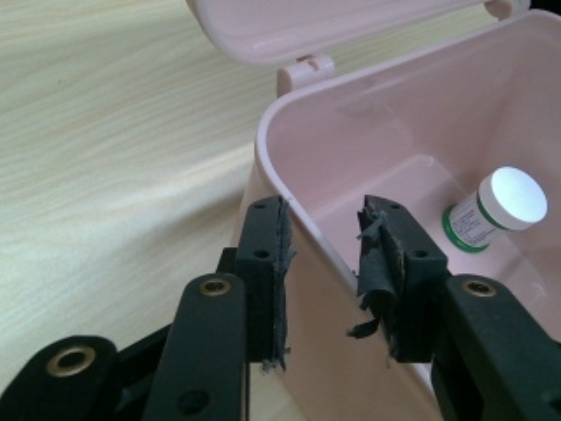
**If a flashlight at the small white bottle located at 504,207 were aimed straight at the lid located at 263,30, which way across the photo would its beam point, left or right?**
left

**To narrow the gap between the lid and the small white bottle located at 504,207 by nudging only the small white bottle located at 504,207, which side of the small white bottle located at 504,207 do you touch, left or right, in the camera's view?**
right

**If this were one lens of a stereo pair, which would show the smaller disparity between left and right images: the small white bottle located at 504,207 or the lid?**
the small white bottle

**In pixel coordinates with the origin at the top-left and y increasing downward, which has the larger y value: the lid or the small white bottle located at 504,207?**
the small white bottle

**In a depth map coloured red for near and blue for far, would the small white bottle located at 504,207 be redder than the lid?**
no

